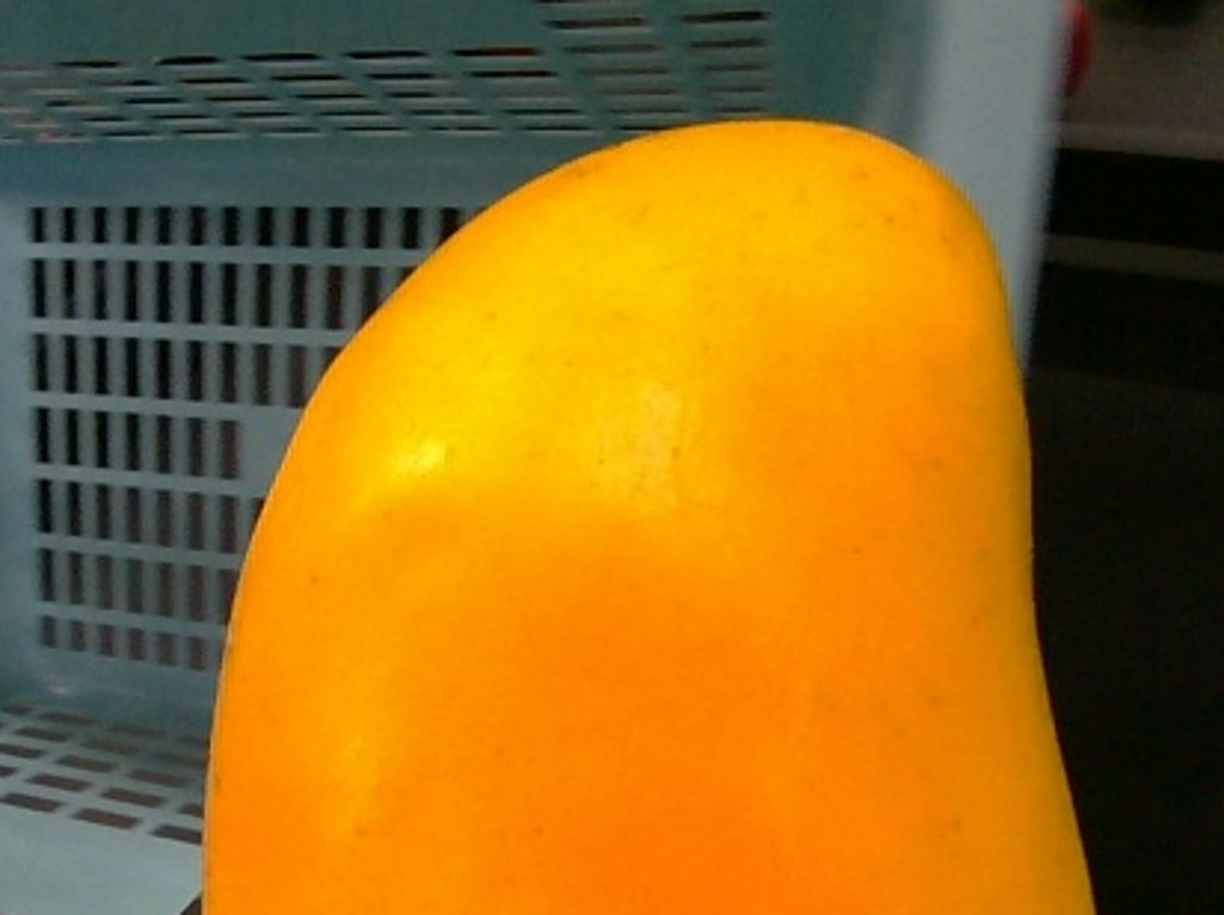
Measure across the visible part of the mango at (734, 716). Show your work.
Physical span ≈ 4.9 cm
Edges: (217, 716), (1047, 716)
Apparent span = 1047 − 217 = 830 px
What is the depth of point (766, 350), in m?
0.07
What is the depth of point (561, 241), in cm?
7.0
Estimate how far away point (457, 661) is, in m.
0.06
